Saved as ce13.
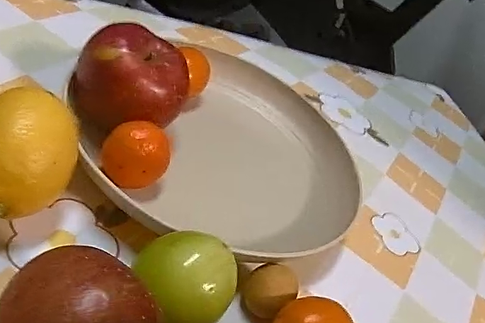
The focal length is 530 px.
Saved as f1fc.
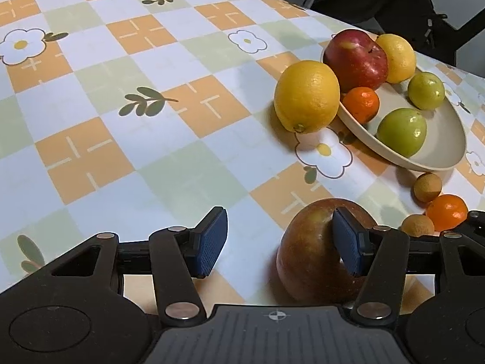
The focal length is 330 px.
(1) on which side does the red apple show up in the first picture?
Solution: left
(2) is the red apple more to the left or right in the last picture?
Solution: right
